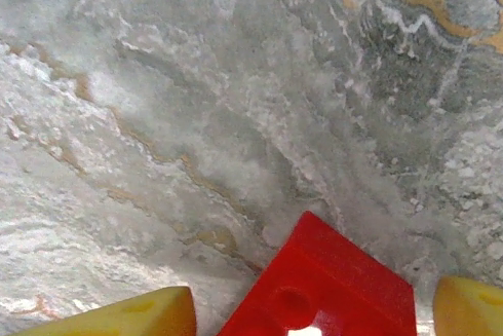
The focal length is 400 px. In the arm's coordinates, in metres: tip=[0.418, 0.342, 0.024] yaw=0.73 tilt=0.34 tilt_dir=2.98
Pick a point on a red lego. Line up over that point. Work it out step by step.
Red lego: at (320, 300)
Spot straight below the gripper: (315, 304)
Offset right in the image ≈ 0.004 m
Offset up in the image ≈ 0.009 m
Image right, in the arm's axes = (cos(yaw), sin(yaw)) = (cos(0.73), sin(0.73)) = (0.745, 0.667)
Image up, in the arm's axes = (-sin(yaw), cos(yaw)) = (-0.667, 0.745)
Move = offset right × image right + offset up × image up = 0.004 × (0.745, 0.667) + 0.009 × (-0.667, 0.745) = (-0.003, 0.009) m
Goal = tip + move = (0.418, 0.342) + (-0.003, 0.009) = (0.415, 0.351) m
Length of the move = √((-0.003)² + 0.009²) = 0.009 m
Lined up to begin with (within 0.02 m)? 0.009 < 0.02, so yes
